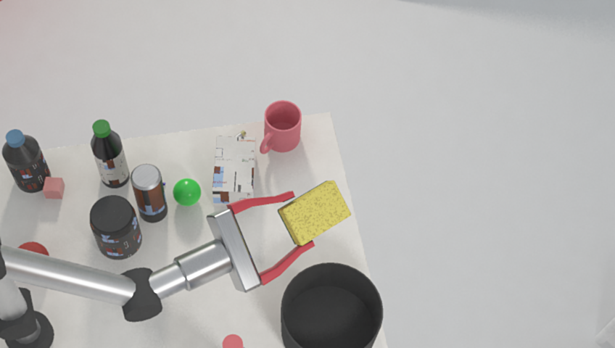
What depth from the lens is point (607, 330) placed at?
91.84 inches

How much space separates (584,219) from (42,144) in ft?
5.514

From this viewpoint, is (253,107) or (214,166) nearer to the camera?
(214,166)

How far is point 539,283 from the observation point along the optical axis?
249.6cm

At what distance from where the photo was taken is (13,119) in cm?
268.8

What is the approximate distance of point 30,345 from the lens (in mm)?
1418

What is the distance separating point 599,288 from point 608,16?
41.54 inches

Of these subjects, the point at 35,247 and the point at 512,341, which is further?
the point at 512,341

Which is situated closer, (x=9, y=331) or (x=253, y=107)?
(x=9, y=331)

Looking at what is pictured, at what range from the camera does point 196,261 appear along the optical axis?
1.319 meters

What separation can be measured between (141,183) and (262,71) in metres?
1.413

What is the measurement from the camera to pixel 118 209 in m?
1.467

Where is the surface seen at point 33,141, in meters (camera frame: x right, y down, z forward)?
(-0.488, -0.058, 1.526)

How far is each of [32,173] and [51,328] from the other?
0.288 meters

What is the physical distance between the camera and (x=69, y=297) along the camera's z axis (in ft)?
4.922

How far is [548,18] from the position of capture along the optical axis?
9.857ft

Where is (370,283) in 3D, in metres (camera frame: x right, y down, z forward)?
(0.106, 0.185, 1.443)
